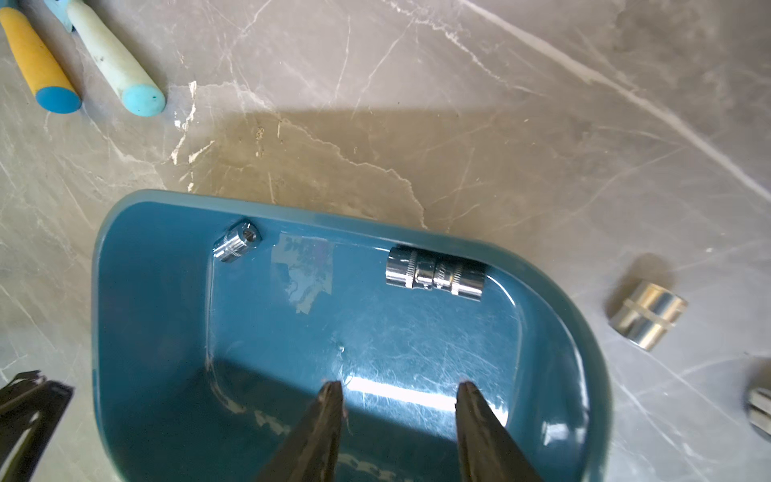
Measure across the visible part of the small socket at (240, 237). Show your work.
Actual span ≈ 3.2 cm
Opposite edges: (216, 257), (255, 227)
Span in the image = sqrt((255 - 216)^2 + (257 - 227)^2) = 49 px
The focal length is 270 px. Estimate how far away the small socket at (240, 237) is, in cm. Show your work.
Distance = focal length * actual span / span in the image = 270 * 3.2 / 49 = 17.6 cm
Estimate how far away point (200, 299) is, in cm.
19.5
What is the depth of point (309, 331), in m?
0.182
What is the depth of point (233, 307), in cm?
19.7
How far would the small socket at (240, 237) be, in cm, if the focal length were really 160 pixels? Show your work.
Distance = focal length * actual span / span in the image = 160 * 3.2 / 49 = 10.4 cm
